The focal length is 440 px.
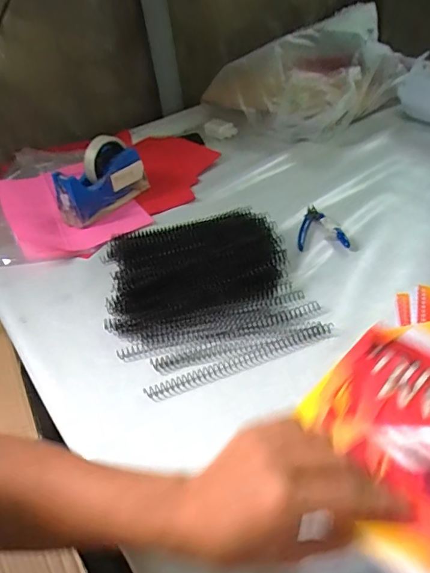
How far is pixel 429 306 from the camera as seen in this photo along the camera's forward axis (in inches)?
17.12

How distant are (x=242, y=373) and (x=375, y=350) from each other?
0.150 metres

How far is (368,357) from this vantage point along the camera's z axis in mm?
388

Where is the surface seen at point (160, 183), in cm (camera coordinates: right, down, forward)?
(-10.6, -20.0, 86.1)

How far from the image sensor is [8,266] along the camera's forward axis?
2.231ft

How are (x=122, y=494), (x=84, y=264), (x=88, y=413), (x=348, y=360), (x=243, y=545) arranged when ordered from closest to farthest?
(x=243, y=545), (x=122, y=494), (x=348, y=360), (x=88, y=413), (x=84, y=264)

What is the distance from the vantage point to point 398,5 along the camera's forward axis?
1.422 metres

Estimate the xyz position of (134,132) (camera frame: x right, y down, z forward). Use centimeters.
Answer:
(-18.8, -35.8, 102.9)

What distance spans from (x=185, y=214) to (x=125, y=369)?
0.302 metres

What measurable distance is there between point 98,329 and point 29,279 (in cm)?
18.4

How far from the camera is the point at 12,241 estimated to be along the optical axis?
73.1 centimetres

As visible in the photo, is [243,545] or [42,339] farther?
[42,339]

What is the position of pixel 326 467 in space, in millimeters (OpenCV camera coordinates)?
(64, 104, 254)

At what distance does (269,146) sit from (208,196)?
0.215 metres

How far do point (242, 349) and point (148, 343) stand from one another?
4.42 inches

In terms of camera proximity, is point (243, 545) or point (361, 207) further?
point (361, 207)

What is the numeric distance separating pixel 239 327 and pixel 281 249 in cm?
13.3

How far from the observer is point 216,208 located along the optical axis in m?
0.718

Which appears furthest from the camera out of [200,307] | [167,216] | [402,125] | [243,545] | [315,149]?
[402,125]

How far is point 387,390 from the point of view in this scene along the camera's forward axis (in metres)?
0.361

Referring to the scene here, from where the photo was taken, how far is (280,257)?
586 mm

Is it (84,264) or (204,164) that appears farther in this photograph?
(204,164)

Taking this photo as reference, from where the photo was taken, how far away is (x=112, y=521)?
0.911 ft
